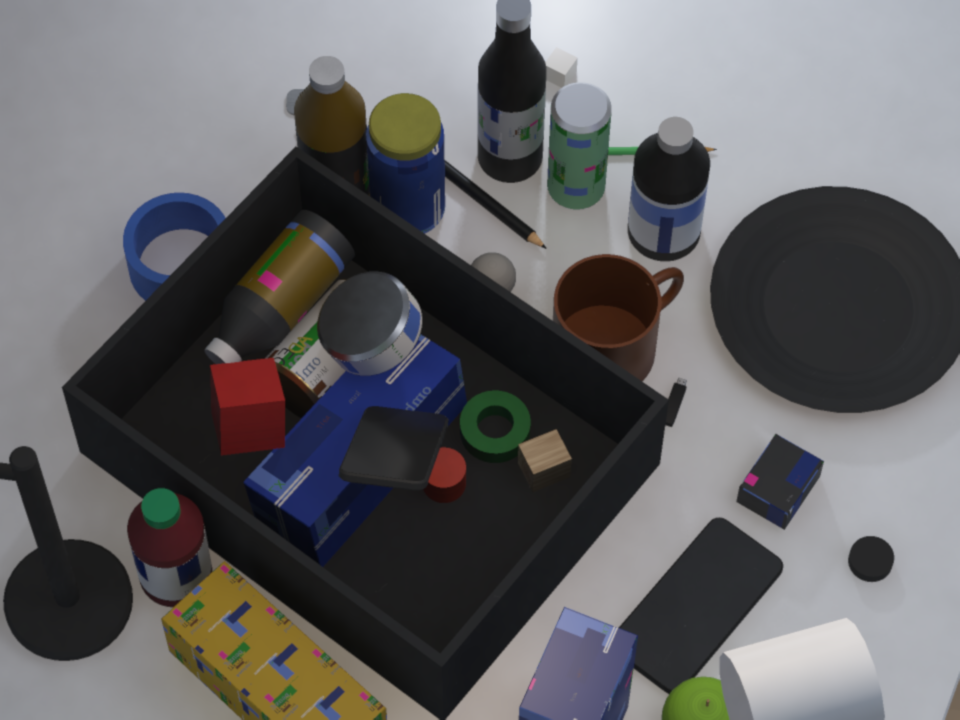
Find the distance between the surface at (113, 504) and the camera. Roughly is fine. Tell me briefly.
Answer: 235 cm.
is the camera less than 100 cm away from the cylinder seen at (447, 477)
Answer: nope
How far away from the viewer does the box seen at (322, 441) sit? Roughly is fine. Answer in a sentence.
Answer: It's roughly 229 cm from the lens.
Using depth, how far is the surface at (113, 504) from the can seen at (369, 323)? Roughly is fine. Answer in a sentence.
Answer: The distance is about 28 cm.
Let me know the depth of the can seen at (369, 323). Roughly is fine. Tell me briefly.
Answer: Roughly 229 cm.
How far from the camera would you say the phone seen at (700, 603) is? Roughly is fine. Tell me briefly.
Answer: Roughly 230 cm.
